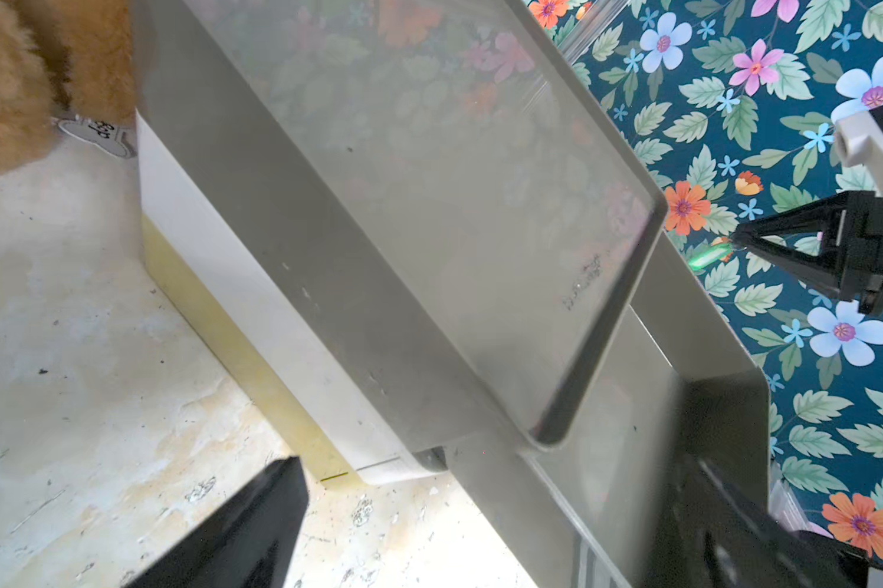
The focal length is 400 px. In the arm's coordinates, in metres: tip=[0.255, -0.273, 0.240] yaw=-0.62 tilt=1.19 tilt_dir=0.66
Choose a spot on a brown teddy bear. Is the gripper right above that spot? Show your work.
Brown teddy bear: pixel (72, 42)
Going straight down, the gripper lands at: (458, 487)
Offset right in the picture ≈ -0.188 m
Offset up in the picture ≈ 0.203 m
Picture right, in the arm's axes = (cos(yaw), sin(yaw)) = (cos(-0.62), sin(-0.62)) = (0.814, -0.581)
Picture up, in the arm's axes = (-sin(yaw), cos(yaw)) = (0.581, 0.814)
Move = offset right × picture right + offset up × picture up = -0.188 × (0.814, -0.581) + 0.203 × (0.581, 0.814) = (-0.035, 0.274) m
Target = tip + move = (0.255, -0.273) + (-0.035, 0.274) = (0.220, 0.001) m
Distance to move = √((-0.035)² + 0.274²) = 0.276 m
Lined up (within 0.02 m)? 0.276 ≥ 0.02, so no
